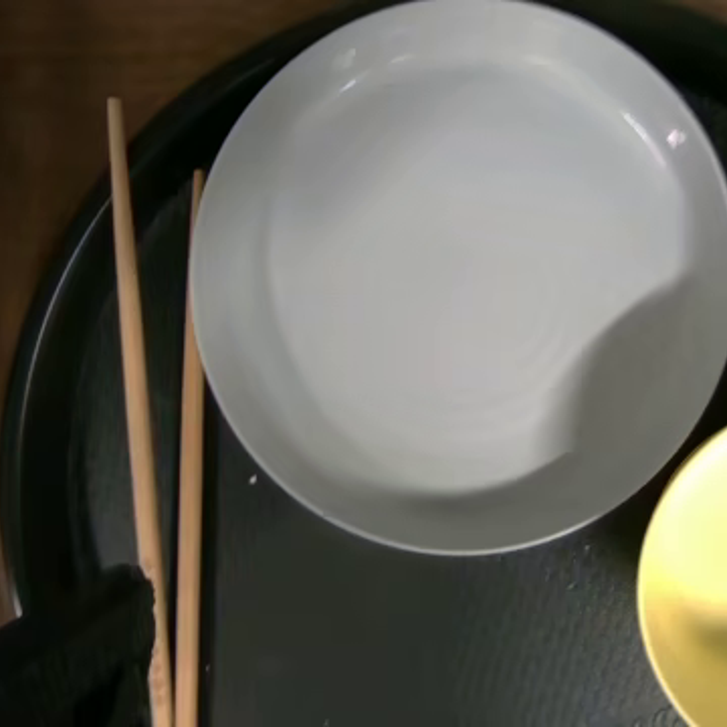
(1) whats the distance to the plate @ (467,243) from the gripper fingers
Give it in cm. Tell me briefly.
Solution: Close to 16.4 cm.
